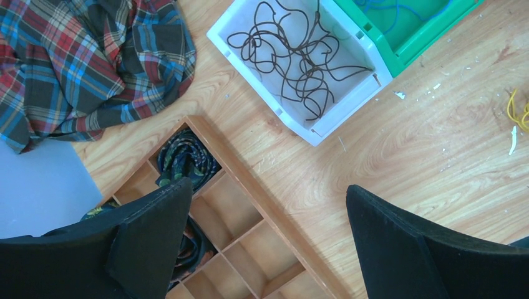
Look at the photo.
Operator: Hit the green plastic bin at <417, 40> sideways toward the farthest side edge of the frame. Which way is that, right or left?
Robot: left
Operator: If every pixel's x were replaced by width minus x, which side would the green plastic bin at <417, 40> land on, left or right?
Robot: left
